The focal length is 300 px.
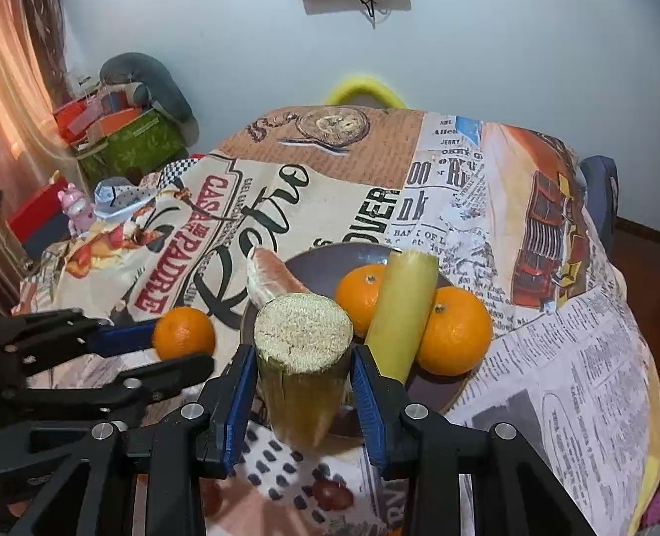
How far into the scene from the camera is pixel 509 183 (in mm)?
345

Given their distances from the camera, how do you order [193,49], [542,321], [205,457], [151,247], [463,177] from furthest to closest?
[193,49]
[463,177]
[151,247]
[542,321]
[205,457]

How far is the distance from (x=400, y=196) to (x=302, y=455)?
323mm

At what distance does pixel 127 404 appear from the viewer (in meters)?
0.091

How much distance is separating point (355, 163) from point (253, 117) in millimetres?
1104

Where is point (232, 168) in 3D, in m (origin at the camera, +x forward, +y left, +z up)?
(0.460, 0.156, 0.164)

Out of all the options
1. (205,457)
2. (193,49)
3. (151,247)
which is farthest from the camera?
(193,49)

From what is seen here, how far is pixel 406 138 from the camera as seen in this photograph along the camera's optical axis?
1.538 feet

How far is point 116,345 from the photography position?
0.135 meters

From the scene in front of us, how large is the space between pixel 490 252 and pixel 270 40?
1254mm

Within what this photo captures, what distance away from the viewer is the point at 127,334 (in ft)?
0.458

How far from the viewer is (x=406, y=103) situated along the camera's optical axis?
3.602 feet

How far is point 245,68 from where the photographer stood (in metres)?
1.124

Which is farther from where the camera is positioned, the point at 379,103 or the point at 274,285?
the point at 379,103

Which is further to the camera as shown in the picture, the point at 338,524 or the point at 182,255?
the point at 182,255

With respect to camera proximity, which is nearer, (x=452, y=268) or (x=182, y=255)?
(x=452, y=268)

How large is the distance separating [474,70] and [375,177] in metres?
0.944

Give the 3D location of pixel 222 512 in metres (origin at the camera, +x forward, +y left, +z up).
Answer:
(0.149, 0.069, -0.167)

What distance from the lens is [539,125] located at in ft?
3.113

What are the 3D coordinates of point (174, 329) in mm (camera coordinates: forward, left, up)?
(141, 80, -31)

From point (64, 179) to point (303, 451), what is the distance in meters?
1.100

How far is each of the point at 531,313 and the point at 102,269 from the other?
0.486m

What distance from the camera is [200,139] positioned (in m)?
1.452
